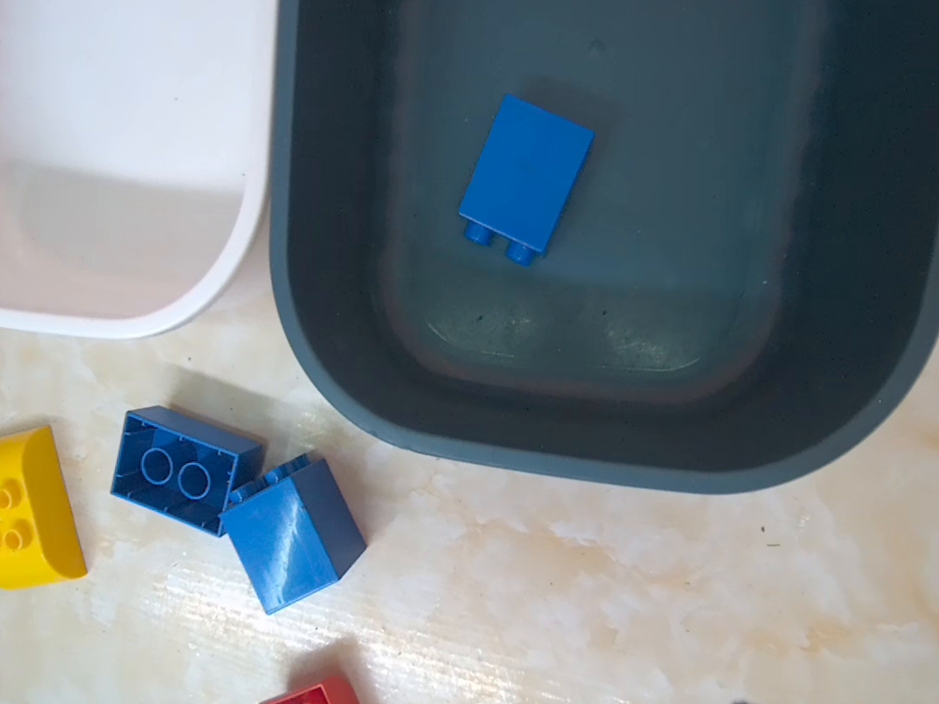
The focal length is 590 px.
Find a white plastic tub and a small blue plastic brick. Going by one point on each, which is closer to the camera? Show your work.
White plastic tub: pixel (25, 61), depth: about 23.4 cm
Small blue plastic brick: pixel (288, 520), depth: about 20.5 cm
Comparison: 20.5 < 23.4
Closer to the camera: small blue plastic brick
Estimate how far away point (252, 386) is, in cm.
23.6
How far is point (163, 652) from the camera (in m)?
0.256
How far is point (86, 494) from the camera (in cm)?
25.5
